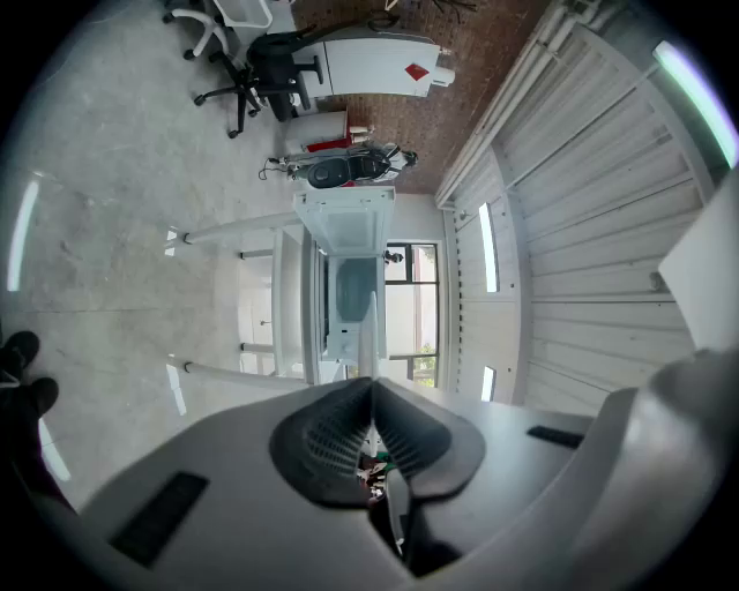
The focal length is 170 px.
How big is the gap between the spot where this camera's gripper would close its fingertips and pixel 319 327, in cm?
51.6

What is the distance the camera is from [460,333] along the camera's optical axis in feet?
10.329

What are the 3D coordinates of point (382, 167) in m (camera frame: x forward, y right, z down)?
(1.470, 0.112, -1.210)

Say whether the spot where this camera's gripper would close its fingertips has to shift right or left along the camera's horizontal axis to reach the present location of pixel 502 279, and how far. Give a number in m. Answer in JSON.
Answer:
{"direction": "right", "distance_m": 1.738}

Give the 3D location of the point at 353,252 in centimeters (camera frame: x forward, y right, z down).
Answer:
(62.7, -6.3, -15.0)

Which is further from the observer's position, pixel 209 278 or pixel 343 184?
pixel 343 184

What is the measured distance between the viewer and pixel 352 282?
670mm

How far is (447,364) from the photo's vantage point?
10.373ft

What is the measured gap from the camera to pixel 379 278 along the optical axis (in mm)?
653

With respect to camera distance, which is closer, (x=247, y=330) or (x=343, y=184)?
(x=247, y=330)

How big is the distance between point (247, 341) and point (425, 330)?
3115mm

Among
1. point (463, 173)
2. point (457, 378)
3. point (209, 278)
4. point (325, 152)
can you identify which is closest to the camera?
point (209, 278)

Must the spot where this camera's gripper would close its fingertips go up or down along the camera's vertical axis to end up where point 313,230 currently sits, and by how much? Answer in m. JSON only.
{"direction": "up", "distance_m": 0.225}

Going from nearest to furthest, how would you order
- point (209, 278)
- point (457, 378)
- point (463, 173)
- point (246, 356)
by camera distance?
1. point (209, 278)
2. point (246, 356)
3. point (463, 173)
4. point (457, 378)

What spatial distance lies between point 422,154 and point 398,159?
1.148m

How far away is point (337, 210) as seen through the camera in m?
0.375

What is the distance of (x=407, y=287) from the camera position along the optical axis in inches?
136.68

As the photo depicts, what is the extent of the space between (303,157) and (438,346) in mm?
3795

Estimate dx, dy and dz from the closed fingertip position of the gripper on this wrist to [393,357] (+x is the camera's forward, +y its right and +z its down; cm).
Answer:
(328.2, 43.8, 125.6)

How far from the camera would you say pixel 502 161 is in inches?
61.15

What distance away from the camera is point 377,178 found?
60.34 inches

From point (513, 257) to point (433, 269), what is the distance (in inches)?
75.71

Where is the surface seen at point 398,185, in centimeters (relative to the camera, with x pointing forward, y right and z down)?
(305.6, 54.1, -210.2)

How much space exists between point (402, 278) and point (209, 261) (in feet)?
10.228

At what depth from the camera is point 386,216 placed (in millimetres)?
399

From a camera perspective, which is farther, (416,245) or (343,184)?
(416,245)

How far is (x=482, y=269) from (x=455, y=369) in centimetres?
203.1
